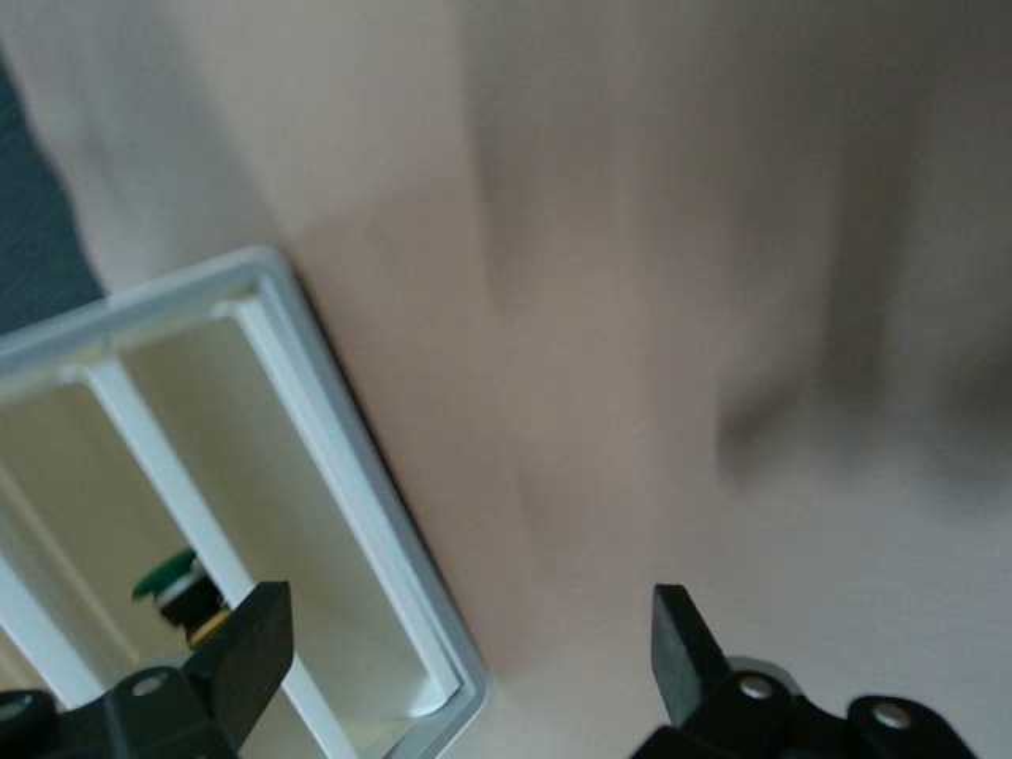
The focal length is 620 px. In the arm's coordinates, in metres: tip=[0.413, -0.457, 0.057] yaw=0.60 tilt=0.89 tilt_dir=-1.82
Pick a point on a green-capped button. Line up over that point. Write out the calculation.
Green-capped button: pixel (166, 577)
Going straight down, the gripper lands at: (613, 486)
Gap right in the image ≈ -0.193 m
Gap up in the image ≈ -0.115 m
Image right, in the arm's axes = (cos(yaw), sin(yaw)) = (cos(0.60), sin(0.60)) = (0.825, 0.565)
Image up, in the arm's axes = (-sin(yaw), cos(yaw)) = (-0.565, 0.825)
Move = gap right × image right + gap up × image up = -0.193 × (0.825, 0.565) + (-0.115) × (-0.565, 0.825) = (-0.094, -0.204) m
Goal = tip + move = (0.413, -0.457) + (-0.094, -0.204) = (0.319, -0.661) m
Distance to move = √((-0.094)² + (-0.204)²) = 0.225 m
Lined up before the move (within 0.02 m)? 0.225 ≥ 0.02, so no
